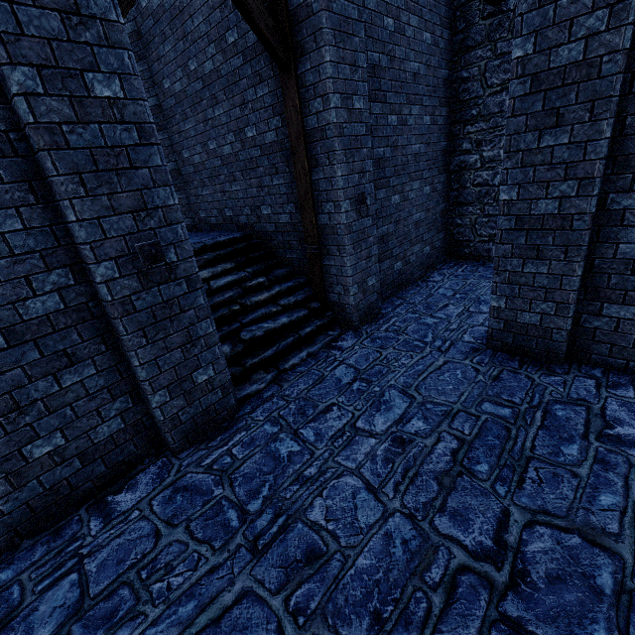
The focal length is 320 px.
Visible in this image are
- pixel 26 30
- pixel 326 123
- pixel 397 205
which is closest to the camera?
pixel 26 30

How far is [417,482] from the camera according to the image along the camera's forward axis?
3.15 meters

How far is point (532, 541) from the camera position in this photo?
2.55 m

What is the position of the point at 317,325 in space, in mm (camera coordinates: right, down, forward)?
(-9, 161, 6066)

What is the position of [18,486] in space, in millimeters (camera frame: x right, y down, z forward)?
(-2885, 1632, 3062)

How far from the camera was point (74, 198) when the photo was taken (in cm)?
274

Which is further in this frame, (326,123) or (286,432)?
(326,123)

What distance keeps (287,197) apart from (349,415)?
14.4ft

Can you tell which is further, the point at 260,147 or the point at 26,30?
the point at 260,147

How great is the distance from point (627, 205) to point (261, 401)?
199 inches

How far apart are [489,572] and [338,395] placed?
8.20 feet

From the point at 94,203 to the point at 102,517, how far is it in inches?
123

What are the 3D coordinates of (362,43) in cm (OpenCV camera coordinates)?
(70, -424, 490)

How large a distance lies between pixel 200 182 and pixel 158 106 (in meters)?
2.19

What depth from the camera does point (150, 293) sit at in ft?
10.9

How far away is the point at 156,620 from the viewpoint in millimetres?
2416

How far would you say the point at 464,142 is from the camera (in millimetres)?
8133

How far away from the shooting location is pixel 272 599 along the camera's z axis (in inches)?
95.8

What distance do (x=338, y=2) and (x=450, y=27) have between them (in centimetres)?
458

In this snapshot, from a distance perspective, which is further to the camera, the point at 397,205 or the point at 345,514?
the point at 397,205

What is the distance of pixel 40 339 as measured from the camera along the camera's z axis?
2.98 m

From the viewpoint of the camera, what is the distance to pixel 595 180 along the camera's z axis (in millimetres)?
3479

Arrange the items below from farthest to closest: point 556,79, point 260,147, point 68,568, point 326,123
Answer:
point 260,147 → point 326,123 → point 556,79 → point 68,568
